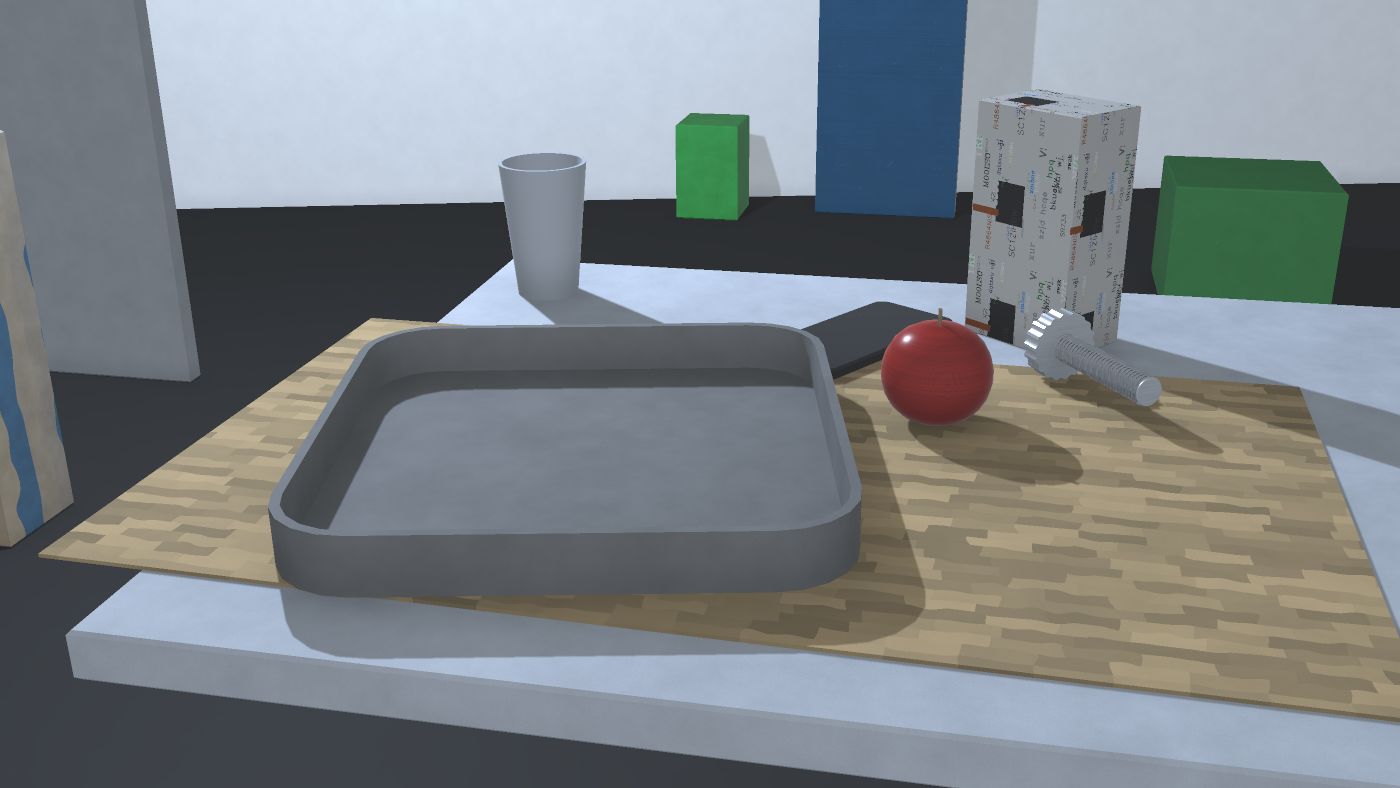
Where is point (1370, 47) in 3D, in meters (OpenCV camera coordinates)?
(2.021, -1.044, 4.316)

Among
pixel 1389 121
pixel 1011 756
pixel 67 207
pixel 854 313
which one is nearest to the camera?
pixel 1011 756

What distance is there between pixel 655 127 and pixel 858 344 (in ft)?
10.986

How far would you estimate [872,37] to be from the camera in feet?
13.036

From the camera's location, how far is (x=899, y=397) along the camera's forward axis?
892mm

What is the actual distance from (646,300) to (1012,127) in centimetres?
32.6

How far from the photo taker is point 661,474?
2.756 feet

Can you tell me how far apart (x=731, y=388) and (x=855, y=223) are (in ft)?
10.411

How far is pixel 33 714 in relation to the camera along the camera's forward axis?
184.6cm

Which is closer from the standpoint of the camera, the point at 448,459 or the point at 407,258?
the point at 448,459

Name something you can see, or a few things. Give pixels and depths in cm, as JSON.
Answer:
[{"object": "bolt", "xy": [1075, 351], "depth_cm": 95.4}, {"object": "cup", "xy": [545, 221], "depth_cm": 113.5}]

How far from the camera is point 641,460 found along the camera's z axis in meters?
0.859

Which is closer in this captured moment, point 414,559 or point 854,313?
point 414,559

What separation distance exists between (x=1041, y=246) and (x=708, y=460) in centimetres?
31.8

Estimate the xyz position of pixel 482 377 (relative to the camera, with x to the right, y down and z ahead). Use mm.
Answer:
(-150, -11, 990)

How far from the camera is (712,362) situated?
1.002 metres

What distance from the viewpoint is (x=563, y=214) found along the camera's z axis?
1.138m

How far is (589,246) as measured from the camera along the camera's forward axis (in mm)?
3875
